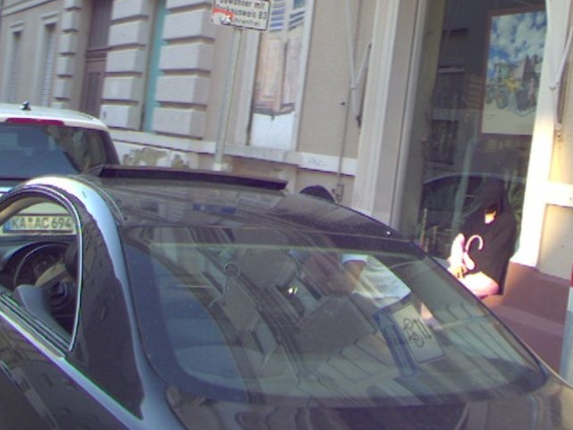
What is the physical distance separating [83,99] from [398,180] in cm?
956

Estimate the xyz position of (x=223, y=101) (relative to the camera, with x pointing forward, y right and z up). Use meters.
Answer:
(10.68, -0.78, 1.34)

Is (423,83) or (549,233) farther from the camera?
(423,83)

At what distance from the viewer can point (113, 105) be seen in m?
13.7

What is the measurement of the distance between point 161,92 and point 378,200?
485 centimetres

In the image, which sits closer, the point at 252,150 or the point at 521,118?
the point at 521,118

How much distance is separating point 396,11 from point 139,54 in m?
5.96

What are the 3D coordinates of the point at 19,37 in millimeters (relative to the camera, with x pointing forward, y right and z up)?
(20632, -6424, 4107)

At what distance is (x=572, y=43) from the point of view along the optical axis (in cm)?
608

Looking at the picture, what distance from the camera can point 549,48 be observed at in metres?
6.33

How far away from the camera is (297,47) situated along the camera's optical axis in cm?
942

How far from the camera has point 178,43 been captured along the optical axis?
455 inches

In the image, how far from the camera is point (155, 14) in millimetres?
12932

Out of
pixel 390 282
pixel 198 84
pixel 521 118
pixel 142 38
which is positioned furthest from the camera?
pixel 142 38

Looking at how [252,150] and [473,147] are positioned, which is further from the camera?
[252,150]

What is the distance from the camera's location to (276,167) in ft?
30.4

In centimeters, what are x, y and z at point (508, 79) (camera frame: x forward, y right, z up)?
(746, 187, 111)

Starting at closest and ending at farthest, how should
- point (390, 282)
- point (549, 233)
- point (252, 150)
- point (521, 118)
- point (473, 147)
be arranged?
point (390, 282) < point (549, 233) < point (521, 118) < point (473, 147) < point (252, 150)

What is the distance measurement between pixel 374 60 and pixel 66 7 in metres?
9.92

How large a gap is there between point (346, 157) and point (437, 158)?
84 cm

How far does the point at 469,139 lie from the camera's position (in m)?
8.35

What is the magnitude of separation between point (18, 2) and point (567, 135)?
17.0m

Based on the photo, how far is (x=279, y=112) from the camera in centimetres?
963
